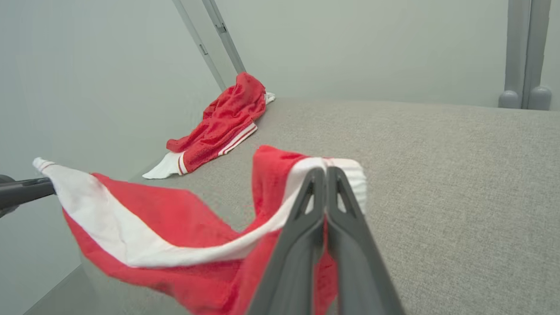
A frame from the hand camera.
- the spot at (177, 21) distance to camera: 40 inches.
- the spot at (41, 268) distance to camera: 34 inches.
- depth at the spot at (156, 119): 40 inches.
